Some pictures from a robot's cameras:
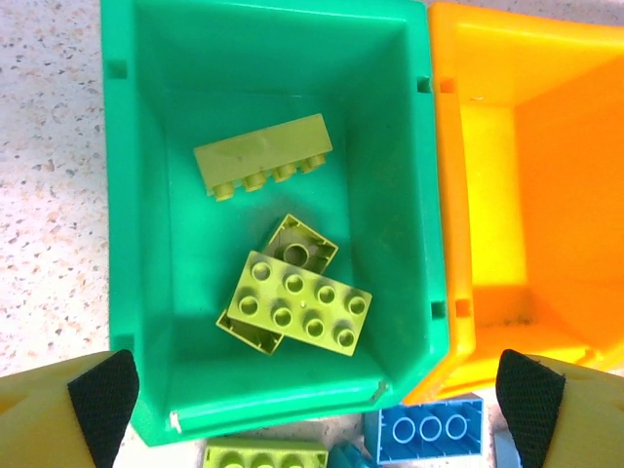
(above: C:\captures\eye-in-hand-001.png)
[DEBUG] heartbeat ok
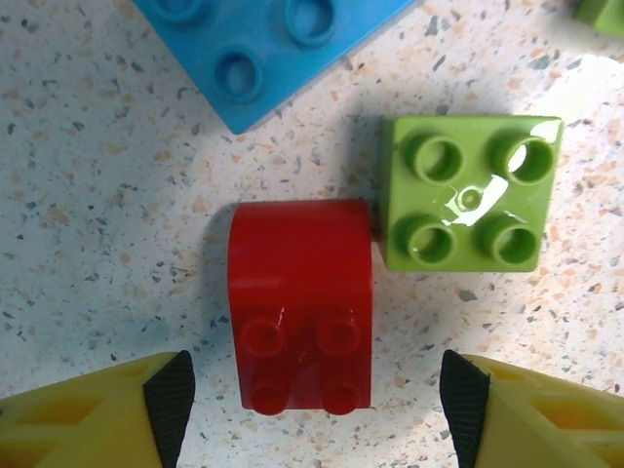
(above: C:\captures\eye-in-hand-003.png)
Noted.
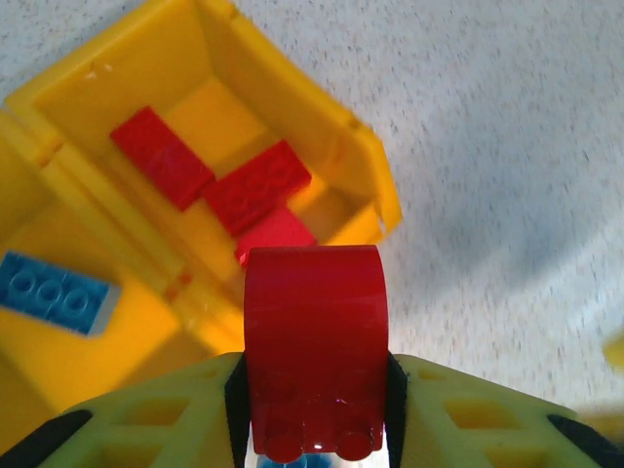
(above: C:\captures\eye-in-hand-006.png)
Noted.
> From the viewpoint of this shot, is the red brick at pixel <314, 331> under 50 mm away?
no
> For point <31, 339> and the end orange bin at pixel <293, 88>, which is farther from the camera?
point <31, 339>
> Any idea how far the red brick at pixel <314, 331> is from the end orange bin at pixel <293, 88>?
roughly 151 mm
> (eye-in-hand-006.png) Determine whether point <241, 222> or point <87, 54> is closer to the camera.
point <87, 54>
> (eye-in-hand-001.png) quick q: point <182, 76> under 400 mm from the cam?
yes
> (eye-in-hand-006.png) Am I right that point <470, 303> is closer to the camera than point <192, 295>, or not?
no
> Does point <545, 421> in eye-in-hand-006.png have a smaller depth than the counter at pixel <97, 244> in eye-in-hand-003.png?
yes
